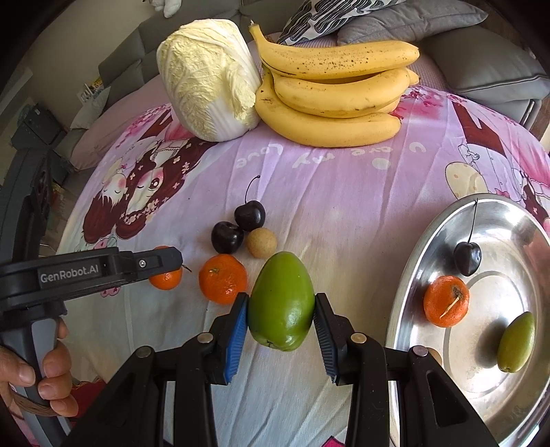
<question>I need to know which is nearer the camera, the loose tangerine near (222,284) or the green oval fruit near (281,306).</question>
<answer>The green oval fruit.</answer>
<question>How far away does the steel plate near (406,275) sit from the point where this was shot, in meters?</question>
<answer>~0.12 meters.</answer>
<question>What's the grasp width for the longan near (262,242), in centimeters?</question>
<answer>~3 centimeters.</answer>
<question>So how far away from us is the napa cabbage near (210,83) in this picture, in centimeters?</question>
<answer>~16 centimeters.</answer>
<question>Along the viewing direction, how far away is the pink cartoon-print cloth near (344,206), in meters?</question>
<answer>~0.18 meters.</answer>
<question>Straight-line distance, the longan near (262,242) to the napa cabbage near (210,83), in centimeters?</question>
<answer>~17 centimeters.</answer>
